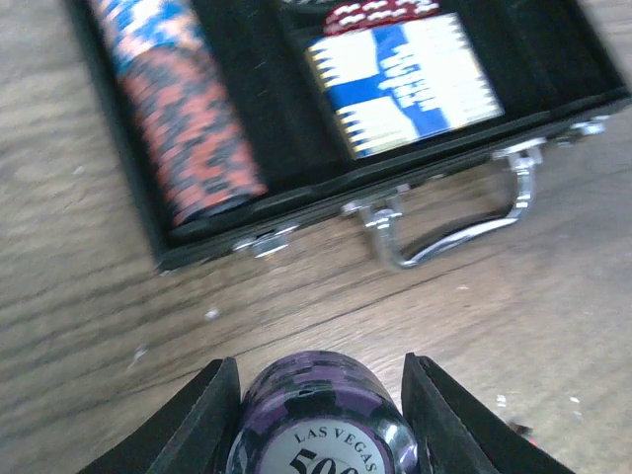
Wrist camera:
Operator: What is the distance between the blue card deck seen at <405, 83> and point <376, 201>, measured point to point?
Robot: I get 7.1 cm.
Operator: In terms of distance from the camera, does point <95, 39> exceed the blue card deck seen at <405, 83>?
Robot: No.
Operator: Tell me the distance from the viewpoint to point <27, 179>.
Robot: About 17.1 cm from the camera.
